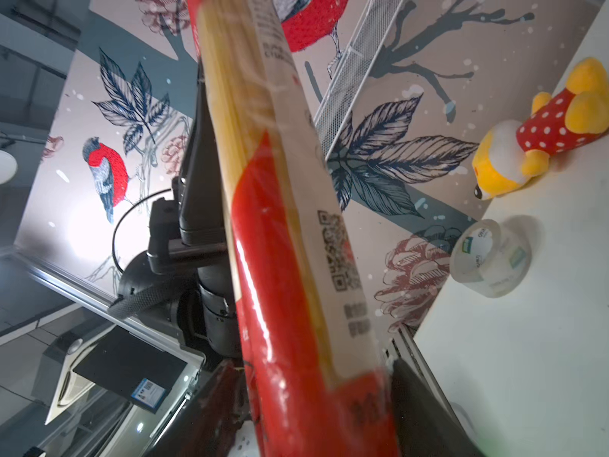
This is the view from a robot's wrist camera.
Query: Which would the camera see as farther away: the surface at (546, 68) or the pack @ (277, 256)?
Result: The surface at (546, 68).
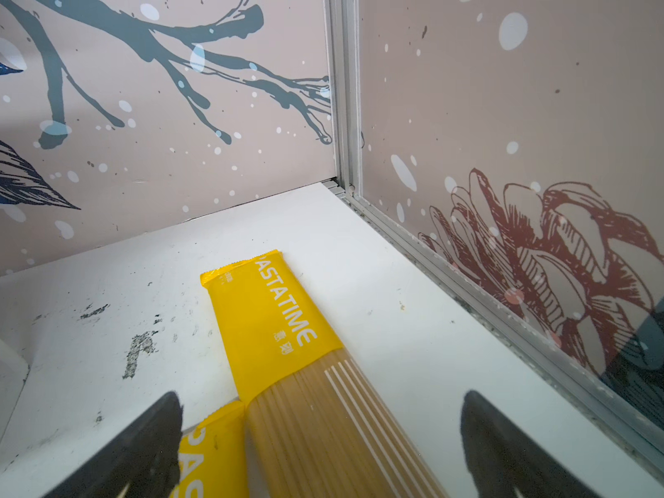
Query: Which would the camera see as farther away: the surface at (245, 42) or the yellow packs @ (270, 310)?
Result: The surface at (245, 42).
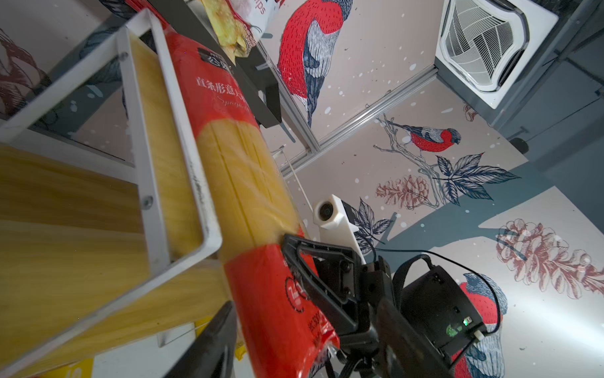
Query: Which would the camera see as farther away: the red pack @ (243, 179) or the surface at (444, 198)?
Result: The surface at (444, 198).
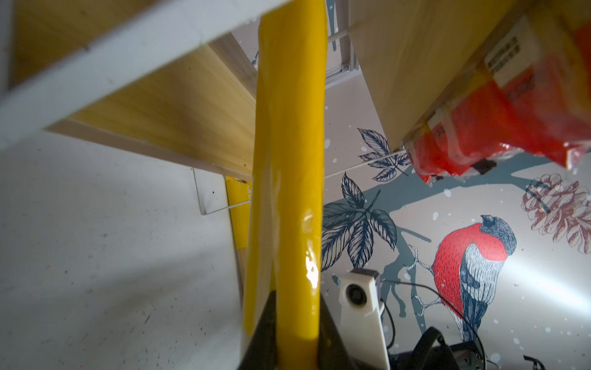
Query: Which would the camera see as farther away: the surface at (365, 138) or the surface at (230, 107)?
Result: The surface at (365, 138).
